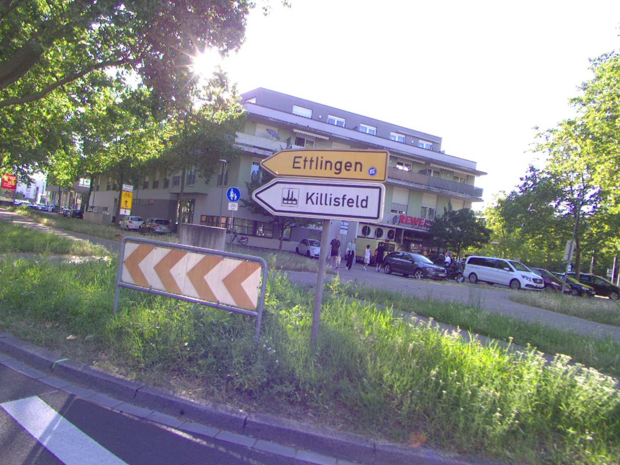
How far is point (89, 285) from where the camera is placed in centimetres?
628

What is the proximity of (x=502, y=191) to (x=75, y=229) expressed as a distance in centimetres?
5515

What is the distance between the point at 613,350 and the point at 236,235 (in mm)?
29629

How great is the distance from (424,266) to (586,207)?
1339 centimetres

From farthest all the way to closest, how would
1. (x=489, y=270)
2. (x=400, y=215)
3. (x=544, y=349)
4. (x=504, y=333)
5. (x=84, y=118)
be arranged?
1. (x=489, y=270)
2. (x=84, y=118)
3. (x=504, y=333)
4. (x=544, y=349)
5. (x=400, y=215)

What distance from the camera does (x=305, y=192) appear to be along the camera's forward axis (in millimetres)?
4247

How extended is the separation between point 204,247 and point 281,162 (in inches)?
808

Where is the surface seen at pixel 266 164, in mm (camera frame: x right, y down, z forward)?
(-3346, -5030, 29327)

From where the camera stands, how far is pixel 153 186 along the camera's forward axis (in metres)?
50.0

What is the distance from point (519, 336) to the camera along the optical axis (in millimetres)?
7269

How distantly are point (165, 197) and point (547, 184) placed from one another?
39.2m

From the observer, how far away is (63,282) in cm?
568

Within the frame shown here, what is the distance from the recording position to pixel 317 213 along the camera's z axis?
4217 millimetres

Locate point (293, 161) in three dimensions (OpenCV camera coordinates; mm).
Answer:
(-1403, -5678, 31763)

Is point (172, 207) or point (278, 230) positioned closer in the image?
point (278, 230)

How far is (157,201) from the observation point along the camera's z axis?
1899 inches

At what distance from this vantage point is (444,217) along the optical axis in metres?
37.7

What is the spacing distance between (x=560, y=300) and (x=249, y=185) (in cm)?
2333

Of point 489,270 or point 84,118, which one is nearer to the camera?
point 84,118

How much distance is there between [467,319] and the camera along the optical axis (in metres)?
8.16

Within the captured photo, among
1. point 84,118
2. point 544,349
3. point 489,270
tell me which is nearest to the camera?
point 544,349

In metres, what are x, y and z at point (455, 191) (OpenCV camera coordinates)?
(15.55, -4.21, 41.24)

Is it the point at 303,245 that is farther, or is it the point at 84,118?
the point at 303,245
